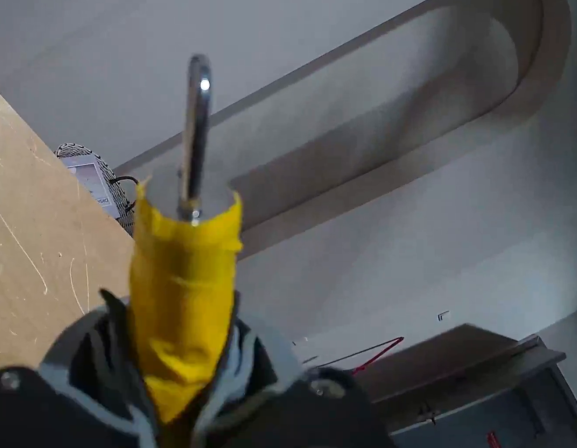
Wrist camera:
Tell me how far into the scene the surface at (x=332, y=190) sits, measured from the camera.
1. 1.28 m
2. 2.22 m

2

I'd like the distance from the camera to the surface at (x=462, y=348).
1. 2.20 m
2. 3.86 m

2

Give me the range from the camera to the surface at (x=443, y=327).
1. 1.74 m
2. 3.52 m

2

